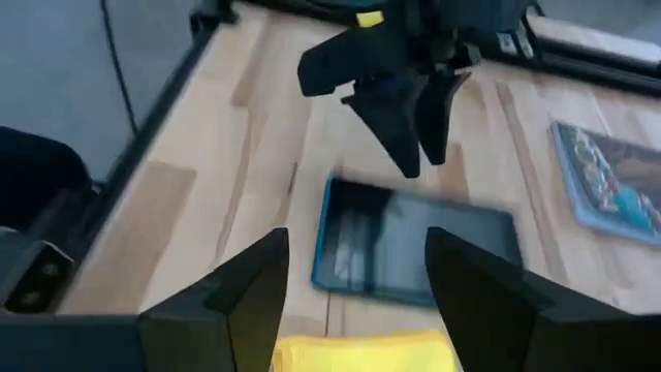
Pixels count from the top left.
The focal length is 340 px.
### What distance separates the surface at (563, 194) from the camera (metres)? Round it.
About 0.38 metres.

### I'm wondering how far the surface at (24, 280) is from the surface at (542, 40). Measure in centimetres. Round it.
Somewhere around 72 centimetres.

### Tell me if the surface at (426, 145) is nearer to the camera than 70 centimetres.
Yep

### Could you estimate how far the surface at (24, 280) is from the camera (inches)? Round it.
The surface at (24, 280) sits about 8 inches away.

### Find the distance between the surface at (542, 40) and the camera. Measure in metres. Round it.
Depth: 0.56 metres.

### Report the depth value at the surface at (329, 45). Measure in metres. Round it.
It's 0.20 metres away.

